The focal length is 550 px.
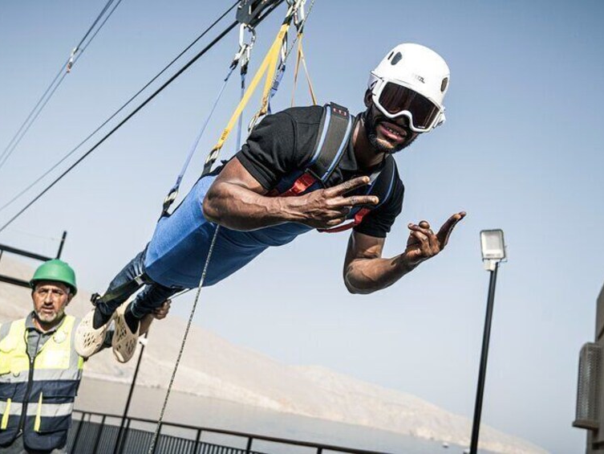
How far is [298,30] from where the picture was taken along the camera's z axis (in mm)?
4543

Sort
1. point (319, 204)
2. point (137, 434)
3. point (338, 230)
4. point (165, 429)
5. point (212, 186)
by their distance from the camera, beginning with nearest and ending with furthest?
point (319, 204), point (212, 186), point (338, 230), point (137, 434), point (165, 429)

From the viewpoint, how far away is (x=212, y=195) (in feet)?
8.81

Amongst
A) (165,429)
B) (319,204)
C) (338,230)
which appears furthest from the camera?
(165,429)

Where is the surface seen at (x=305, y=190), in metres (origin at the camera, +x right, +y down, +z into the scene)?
(0.02, -0.19, 2.87)

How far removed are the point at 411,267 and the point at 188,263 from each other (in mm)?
1551

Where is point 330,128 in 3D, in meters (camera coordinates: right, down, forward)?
(0.15, -0.51, 2.85)

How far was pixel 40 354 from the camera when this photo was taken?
3.62 metres

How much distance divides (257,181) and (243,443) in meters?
83.7

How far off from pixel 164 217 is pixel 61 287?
872 millimetres

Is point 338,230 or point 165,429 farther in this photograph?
point 165,429

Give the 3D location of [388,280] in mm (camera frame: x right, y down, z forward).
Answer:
(526, 326, 3327)

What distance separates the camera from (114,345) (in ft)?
15.6

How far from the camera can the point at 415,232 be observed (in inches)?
111

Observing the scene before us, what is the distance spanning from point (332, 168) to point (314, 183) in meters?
0.12

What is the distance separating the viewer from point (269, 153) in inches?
109

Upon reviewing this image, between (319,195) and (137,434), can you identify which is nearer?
(319,195)

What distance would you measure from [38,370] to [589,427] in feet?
27.6

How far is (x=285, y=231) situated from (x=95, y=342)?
1.72 m

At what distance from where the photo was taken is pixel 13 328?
366 centimetres

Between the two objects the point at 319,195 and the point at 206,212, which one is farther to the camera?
the point at 206,212

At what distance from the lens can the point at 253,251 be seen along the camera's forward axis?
3563mm

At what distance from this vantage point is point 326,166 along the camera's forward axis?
284cm
